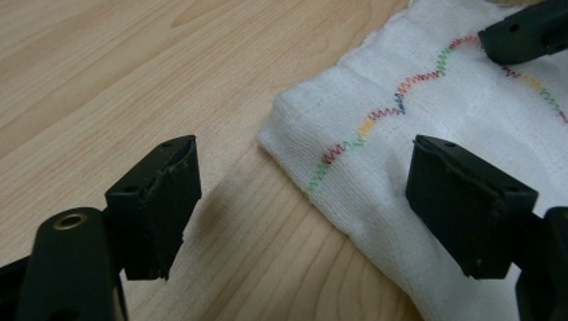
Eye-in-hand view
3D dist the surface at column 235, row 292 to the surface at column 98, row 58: 0.12 m.
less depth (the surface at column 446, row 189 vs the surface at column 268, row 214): The surface at column 446, row 189.
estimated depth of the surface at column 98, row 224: 0.06 m.
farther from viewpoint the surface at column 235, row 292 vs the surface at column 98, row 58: The surface at column 98, row 58.
